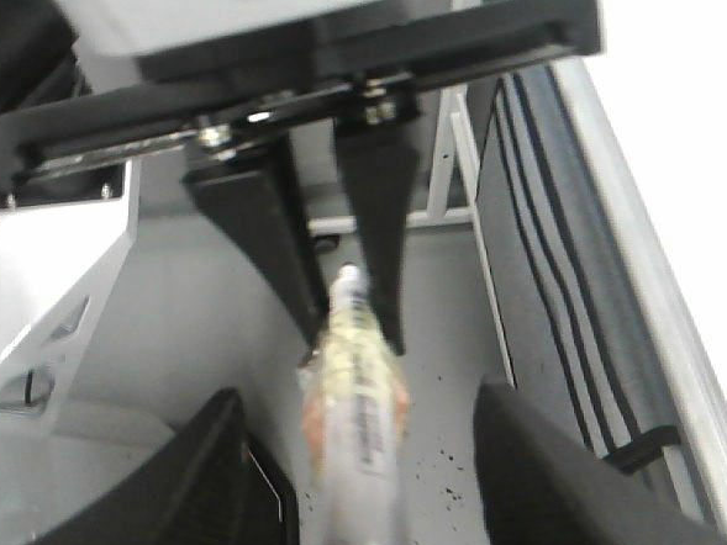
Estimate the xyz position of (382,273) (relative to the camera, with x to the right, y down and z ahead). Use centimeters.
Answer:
(0.5, 0.0, 16.1)

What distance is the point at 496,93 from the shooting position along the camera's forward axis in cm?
63.3

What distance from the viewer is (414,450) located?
1.086 meters

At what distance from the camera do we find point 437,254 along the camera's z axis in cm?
127.2

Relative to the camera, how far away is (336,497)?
10.6 centimetres

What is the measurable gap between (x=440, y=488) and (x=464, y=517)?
59 millimetres

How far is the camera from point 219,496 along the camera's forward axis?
0.094m

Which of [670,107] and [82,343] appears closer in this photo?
[670,107]

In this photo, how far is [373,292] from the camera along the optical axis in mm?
165

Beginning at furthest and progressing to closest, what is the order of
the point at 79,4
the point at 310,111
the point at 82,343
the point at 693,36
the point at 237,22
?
the point at 82,343 → the point at 693,36 → the point at 310,111 → the point at 237,22 → the point at 79,4

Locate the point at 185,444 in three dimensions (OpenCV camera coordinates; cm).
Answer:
(-2.6, 2.5, 9.0)

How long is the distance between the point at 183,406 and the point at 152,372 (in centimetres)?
9.7

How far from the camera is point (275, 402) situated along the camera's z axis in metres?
1.143

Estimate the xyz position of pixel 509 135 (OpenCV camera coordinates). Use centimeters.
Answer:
(14.5, -13.7, 60.1)

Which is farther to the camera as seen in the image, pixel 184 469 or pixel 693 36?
pixel 693 36

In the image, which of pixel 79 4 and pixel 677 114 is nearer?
pixel 79 4

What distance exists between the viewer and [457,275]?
124.5cm

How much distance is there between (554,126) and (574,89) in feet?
0.379

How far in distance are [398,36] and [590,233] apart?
0.345 meters

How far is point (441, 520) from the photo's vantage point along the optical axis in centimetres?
102.6

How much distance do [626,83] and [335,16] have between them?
273mm

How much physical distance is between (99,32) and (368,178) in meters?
0.071

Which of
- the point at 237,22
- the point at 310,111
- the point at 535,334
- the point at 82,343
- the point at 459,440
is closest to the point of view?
the point at 237,22
